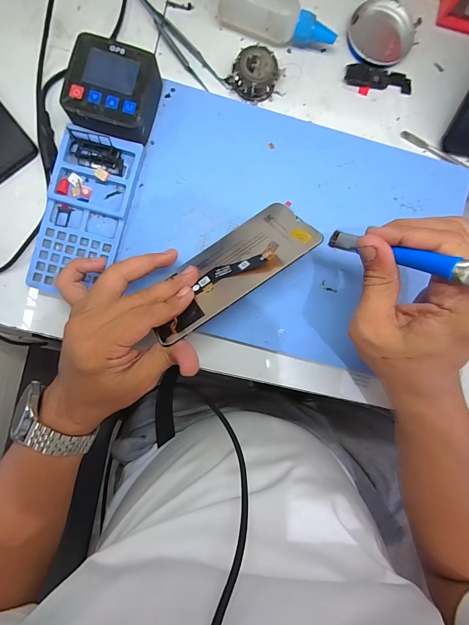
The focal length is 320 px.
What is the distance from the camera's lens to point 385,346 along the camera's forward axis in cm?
20.7

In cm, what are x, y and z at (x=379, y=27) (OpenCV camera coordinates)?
(14.4, -28.5, 32.0)

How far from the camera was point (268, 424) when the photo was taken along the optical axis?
394 mm

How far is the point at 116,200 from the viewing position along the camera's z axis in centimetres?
29.1

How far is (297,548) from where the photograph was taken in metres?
0.267

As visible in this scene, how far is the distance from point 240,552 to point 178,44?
439 mm

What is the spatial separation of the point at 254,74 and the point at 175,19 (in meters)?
0.103

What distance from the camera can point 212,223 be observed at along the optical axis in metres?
0.301

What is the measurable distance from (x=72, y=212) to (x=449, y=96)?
15.27 inches

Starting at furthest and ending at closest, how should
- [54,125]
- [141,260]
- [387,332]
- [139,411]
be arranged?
[139,411], [54,125], [141,260], [387,332]

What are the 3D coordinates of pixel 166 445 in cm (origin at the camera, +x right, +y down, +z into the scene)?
(-9.0, 17.4, 41.7)

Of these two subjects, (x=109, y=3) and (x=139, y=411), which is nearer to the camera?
(x=109, y=3)

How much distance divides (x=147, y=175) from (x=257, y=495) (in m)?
0.312

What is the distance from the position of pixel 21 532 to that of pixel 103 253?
0.247 m

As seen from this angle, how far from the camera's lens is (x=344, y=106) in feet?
1.050

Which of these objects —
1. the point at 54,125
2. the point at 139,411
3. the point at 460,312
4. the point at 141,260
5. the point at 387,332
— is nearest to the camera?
the point at 460,312

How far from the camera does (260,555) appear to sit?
26.0 cm

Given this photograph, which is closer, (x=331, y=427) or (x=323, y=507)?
(x=323, y=507)

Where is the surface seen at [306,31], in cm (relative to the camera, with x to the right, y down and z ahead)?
(6.7, -26.1, 29.7)

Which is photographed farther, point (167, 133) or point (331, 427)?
point (331, 427)

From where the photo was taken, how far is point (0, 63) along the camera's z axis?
0.967 feet

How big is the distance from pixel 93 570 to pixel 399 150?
0.450 meters

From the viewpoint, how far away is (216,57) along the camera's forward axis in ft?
1.021
